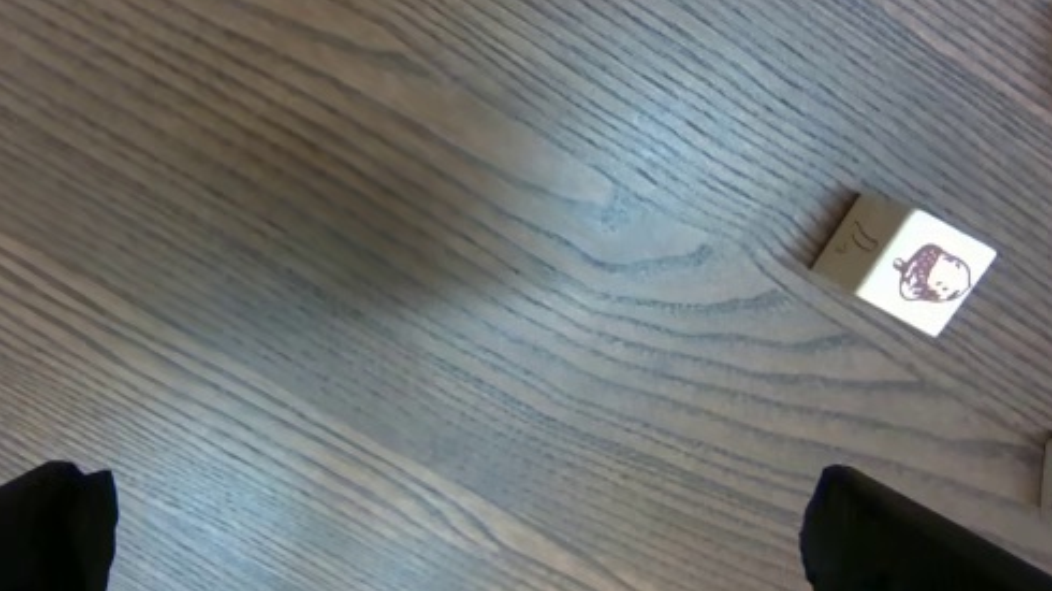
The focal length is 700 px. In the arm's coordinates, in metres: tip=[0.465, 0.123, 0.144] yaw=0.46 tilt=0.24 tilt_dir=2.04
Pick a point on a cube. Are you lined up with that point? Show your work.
Cube: at (898, 256)
Where the gripper would land: (432, 266)
Gap right in the picture: about 0.139 m
Gap up in the picture: about 0.012 m
Picture right, in the arm's axes = (cos(yaw), sin(yaw)) = (cos(0.46), sin(0.46)) = (0.896, 0.444)
Picture up, in the arm's axes = (-sin(yaw), cos(yaw)) = (-0.444, 0.896)
Move = gap right * picture right + gap up * picture up = 0.139 * (0.896, 0.444) + 0.012 * (-0.444, 0.896) = (0.119, 0.072) m
Target = tip + move = (0.465, 0.123) + (0.119, 0.072) = (0.584, 0.195) m
Distance to move = sqrt(0.119^2 + 0.072^2) = 0.139 m
Lined up (within 0.02 m)? 0.139 >= 0.02, so no
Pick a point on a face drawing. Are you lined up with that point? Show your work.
Face drawing: at (937, 280)
Where the gripper would land: (432, 266)
Gap right in the picture: about 0.152 m
Gap up in the picture: about 0.004 m
Picture right, in the arm's axes = (cos(yaw), sin(yaw)) = (cos(0.46), sin(0.46)) = (0.896, 0.444)
Picture up, in the arm's axes = (-sin(yaw), cos(yaw)) = (-0.444, 0.896)
Move = gap right * picture right + gap up * picture up = 0.152 * (0.896, 0.444) + 0.004 * (-0.444, 0.896) = (0.134, 0.071) m
Target = tip + move = (0.465, 0.123) + (0.134, 0.071) = (0.599, 0.194) m
Distance to move = sqrt(0.134^2 + 0.071^2) = 0.152 m
Lined up (within 0.02 m)? 0.152 >= 0.02, so no
